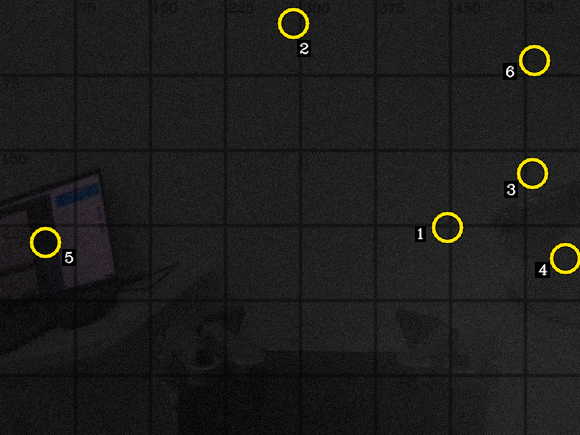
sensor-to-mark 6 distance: 614 mm
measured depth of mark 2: 694 mm
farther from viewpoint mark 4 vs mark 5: Mark 5
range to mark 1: 699 mm
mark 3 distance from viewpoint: 647 mm
